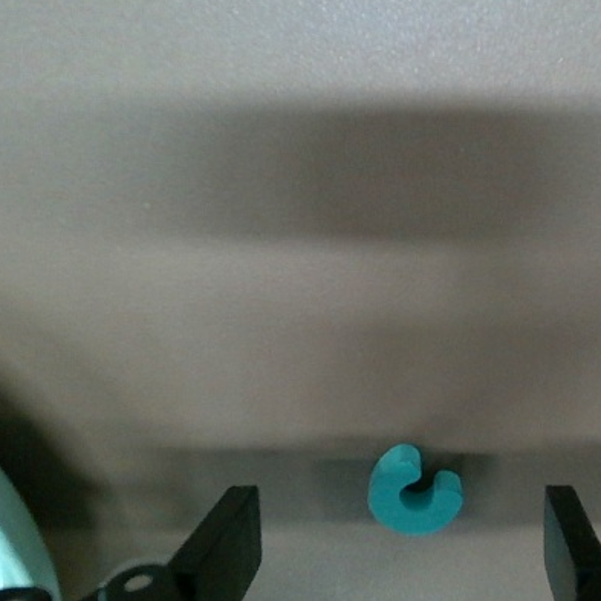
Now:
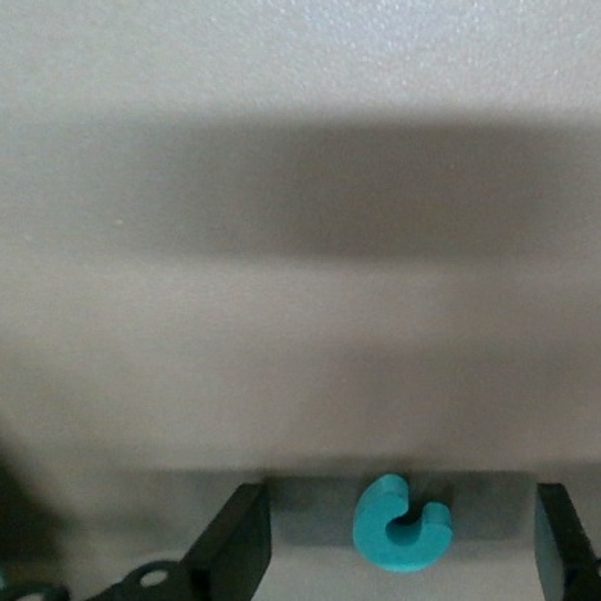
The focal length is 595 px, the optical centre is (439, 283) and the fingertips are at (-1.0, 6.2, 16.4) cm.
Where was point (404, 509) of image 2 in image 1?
[417, 476]
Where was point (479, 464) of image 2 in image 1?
[488, 434]
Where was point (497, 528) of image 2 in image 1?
[505, 495]
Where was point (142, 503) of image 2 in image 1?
[169, 473]
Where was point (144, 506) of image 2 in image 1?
[170, 476]
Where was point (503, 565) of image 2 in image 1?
[511, 530]
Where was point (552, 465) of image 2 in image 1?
[557, 435]
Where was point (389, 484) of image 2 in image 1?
[402, 453]
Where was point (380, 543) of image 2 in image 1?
[394, 509]
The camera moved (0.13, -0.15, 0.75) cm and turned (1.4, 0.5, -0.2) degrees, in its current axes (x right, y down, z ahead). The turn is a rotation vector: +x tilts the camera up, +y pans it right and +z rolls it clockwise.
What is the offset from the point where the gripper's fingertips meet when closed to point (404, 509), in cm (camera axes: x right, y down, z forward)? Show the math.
Match in image 1: (417, 476)
Lens distortion: small
Without the rotation = (417, 476) rotated by (-1.4, -0.5, 0.2) degrees = (411, 492)
Disparity in y = 492 − 509 = -17 px
Pixels from centre = 492 − 283 = 209 px
Depth = (focal length × move down − pixels from centre × move ahead) / disparity = (595 × (-0.15) − 209 × 0.75) / (-17) = (-89.25 − 156.75) / (-17) = -246 / (-17) = 14.5 cm
Right of the camera = (x − centre x) × depth / focal length = (404 − 439) × 14.5 / 595 = -0.9 cm
Down from the camera = (y − centre y) × depth / focal length = (509 − 283) × 14.5 / 595 = 5.5 cm
Offset = (right, down, depth) − fingertips = (-0.9, 5.5, 14.5) − (-1.0, 6.2, 16.4) = (0.1, -0.7, -1.9) cm
Is that point where the fingertips would close? yes
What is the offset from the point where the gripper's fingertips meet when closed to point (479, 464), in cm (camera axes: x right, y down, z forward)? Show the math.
Match in image 1: (488, 434)
Lens distortion: small
Without the rotation = (488, 434) rotated by (-1.4, -0.5, 0.2) degrees = (483, 450)
Disparity in y = 450 − 464 = -14 px
Pixels from centre = 450 − 283 = 167 px
Depth = (focal length × move down − pixels from centre × move ahead) / disparity = (595 × (-0.15) − 167 × 0.75) / (-14) = (-89.25 − 125.25) / (-14) = -214.5 / (-14) = 15.3 cm
Right of the camera = (x − centre x) × depth / focal length = (479 − 439) × 15.3 / 595 = 1.0 cm
Down from the camera = (y − centre y) × depth / focal length = (464 − 283) × 15.3 / 595 = 4.7 cm
Offset = (right, down, depth) − fingertips = (1.0, 4.7, 15.3) − (-1.0, 6.2, 16.4) = (2.0, -1.5, -1.1) cm
Is that point where the fingertips would close? maybe
